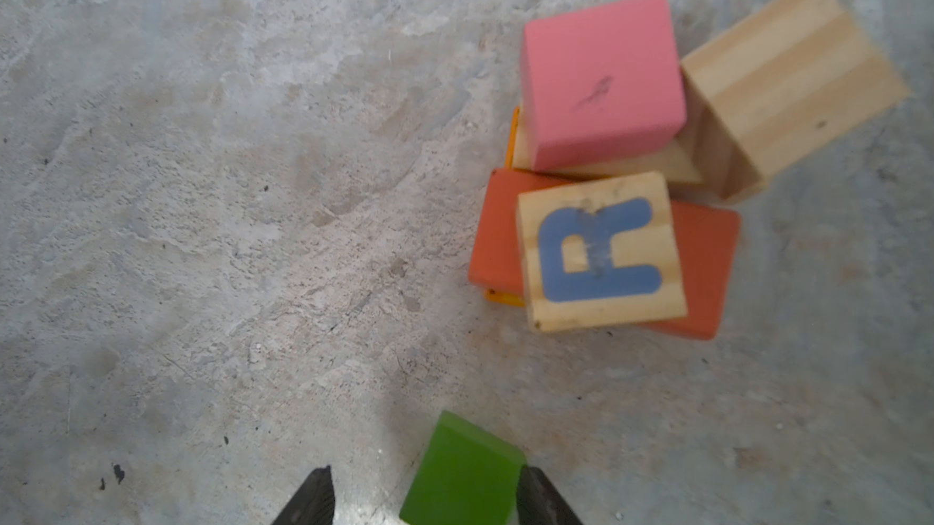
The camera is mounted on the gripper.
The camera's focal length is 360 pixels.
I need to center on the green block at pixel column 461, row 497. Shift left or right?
Right.

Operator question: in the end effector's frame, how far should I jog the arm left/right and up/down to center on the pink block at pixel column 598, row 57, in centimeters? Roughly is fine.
Right: 4 cm / up: 9 cm.

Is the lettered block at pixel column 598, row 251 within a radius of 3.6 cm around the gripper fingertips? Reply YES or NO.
NO.

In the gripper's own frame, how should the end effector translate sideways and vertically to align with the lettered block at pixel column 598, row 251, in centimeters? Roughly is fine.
Right: 4 cm / up: 6 cm.

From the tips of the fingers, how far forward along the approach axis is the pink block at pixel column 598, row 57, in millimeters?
Roughly 30 mm.

